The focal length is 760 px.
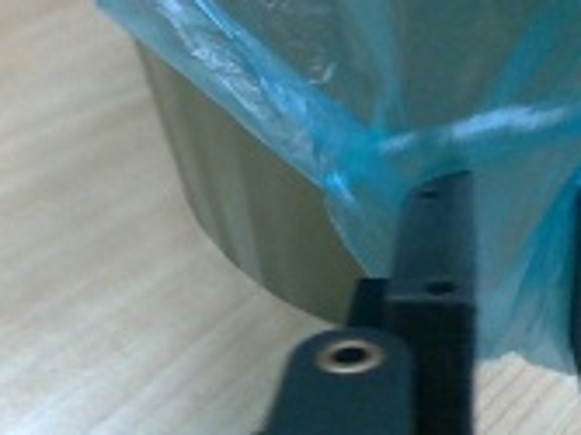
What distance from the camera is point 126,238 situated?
23.0cm

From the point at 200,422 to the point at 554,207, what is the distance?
0.124m

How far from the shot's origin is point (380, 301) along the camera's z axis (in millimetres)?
85

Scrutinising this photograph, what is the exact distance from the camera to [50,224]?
0.765ft

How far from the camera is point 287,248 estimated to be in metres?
0.194

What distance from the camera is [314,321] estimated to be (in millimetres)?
213

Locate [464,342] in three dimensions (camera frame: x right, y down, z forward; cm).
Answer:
(1.8, 1.3, 7.4)

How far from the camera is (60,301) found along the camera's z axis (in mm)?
218

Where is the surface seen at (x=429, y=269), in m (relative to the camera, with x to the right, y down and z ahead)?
(0.015, 0.006, 0.080)

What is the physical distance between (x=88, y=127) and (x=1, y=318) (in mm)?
68

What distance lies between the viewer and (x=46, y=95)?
26.4 cm

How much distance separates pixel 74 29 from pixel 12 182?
0.068m

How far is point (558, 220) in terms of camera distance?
0.100 metres

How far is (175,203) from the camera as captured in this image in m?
0.237

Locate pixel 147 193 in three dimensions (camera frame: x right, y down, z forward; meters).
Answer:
(-0.041, -0.007, 0.240)

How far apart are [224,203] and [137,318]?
1.64 inches

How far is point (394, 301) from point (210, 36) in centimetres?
5.8

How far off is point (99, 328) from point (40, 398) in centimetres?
2.2
